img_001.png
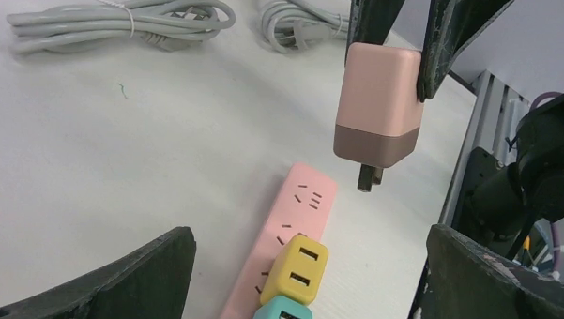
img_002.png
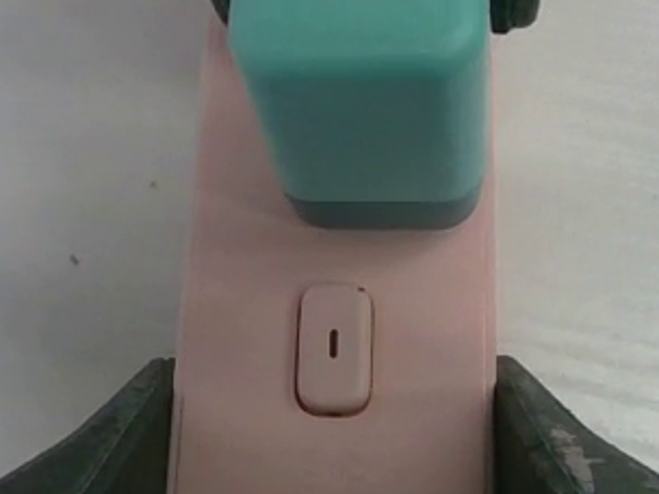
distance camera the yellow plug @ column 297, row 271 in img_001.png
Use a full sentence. The camera sees the yellow plug @ column 297, row 271 in img_001.png at a depth of 23.4 centimetres.
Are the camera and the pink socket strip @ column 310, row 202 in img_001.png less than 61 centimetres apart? Yes.
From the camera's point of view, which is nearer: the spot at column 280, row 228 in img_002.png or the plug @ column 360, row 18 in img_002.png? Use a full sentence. Looking at the spot at column 280, row 228 in img_002.png and the plug @ column 360, row 18 in img_002.png, what sits nearer the lens is the plug @ column 360, row 18 in img_002.png.
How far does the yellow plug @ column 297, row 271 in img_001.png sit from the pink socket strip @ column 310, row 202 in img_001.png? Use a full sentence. Taking depth into account, the pink socket strip @ column 310, row 202 in img_001.png and the yellow plug @ column 297, row 271 in img_001.png are 9.6 centimetres apart.
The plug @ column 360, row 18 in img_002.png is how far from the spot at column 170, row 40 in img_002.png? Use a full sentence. The vector from the spot at column 170, row 40 in img_002.png to the plug @ column 360, row 18 in img_002.png has a length of 10.9 centimetres.
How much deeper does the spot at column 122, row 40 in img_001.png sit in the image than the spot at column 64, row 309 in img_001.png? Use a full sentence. Seen from the camera, the spot at column 122, row 40 in img_001.png lies further off than the spot at column 64, row 309 in img_001.png by about 30.8 centimetres.
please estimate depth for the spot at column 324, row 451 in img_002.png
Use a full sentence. The camera is separated from the spot at column 324, row 451 in img_002.png by 12.2 centimetres.
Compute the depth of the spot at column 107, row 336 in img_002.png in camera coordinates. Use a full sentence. As far as I can tell, the spot at column 107, row 336 in img_002.png is 17.0 centimetres from the camera.
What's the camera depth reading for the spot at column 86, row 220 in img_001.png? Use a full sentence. The estimated depth of the spot at column 86, row 220 in img_001.png from the camera is 28.3 centimetres.
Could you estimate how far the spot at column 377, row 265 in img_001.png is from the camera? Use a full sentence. The spot at column 377, row 265 in img_001.png is at a depth of 34.8 centimetres.
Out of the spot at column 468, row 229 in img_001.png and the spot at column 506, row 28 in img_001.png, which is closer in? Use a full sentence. From the camera's viewpoint, the closer of the spot at column 468, row 229 in img_001.png and the spot at column 506, row 28 in img_001.png is the spot at column 468, row 229 in img_001.png.
